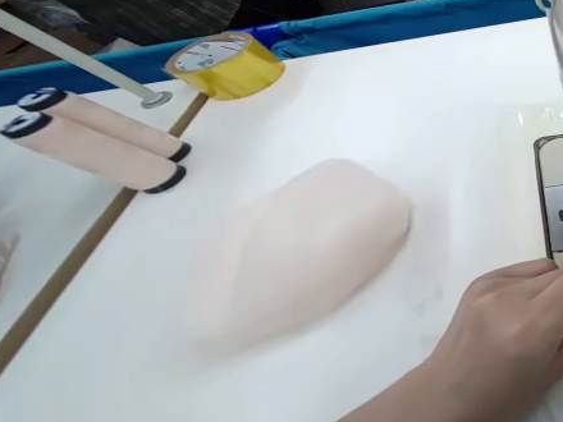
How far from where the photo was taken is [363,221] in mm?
309

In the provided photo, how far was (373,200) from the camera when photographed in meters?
0.31

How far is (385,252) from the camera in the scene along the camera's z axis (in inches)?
12.42

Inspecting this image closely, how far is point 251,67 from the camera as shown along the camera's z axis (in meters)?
0.53

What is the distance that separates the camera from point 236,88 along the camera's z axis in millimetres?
556

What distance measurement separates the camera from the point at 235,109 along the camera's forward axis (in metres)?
0.55

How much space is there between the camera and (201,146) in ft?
1.78
